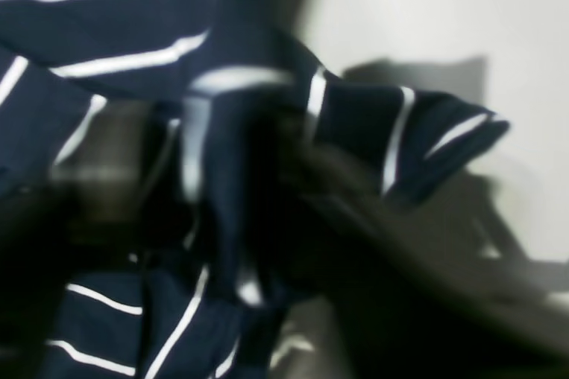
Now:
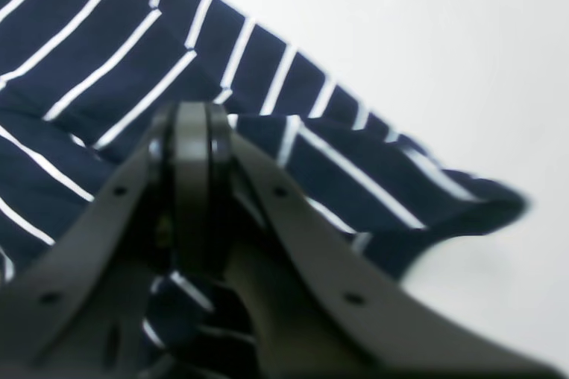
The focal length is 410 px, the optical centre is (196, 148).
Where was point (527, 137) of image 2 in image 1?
out of view
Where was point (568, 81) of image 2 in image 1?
out of view
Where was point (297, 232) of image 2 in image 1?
on the gripper
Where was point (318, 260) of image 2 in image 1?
on the gripper
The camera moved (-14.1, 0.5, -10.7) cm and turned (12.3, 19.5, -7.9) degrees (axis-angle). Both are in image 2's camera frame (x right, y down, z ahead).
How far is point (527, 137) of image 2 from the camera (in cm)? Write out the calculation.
In image 1: out of view, so can't triangulate
Depth ~ 29.7 cm
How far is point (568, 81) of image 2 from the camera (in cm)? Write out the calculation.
In image 1: out of view, so can't triangulate
Depth ~ 29.9 cm
